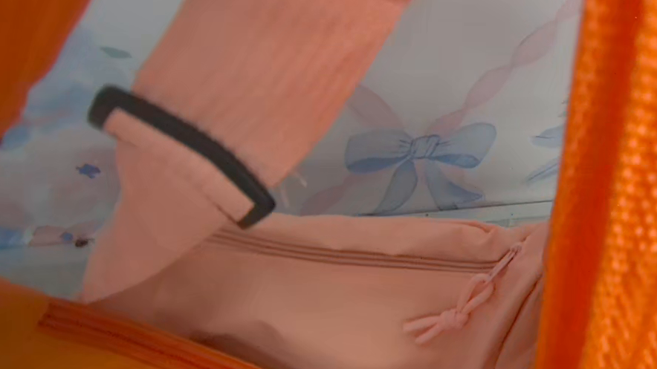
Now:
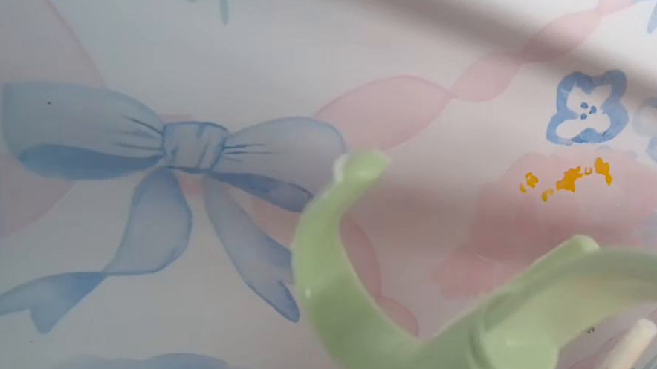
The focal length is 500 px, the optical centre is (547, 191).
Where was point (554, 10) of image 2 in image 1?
out of view
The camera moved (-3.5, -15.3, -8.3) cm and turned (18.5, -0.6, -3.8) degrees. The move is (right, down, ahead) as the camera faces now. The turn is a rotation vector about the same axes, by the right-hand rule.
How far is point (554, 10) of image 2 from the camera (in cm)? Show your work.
In image 1: out of view, so can't triangulate
Estimated depth: about 28.0 cm
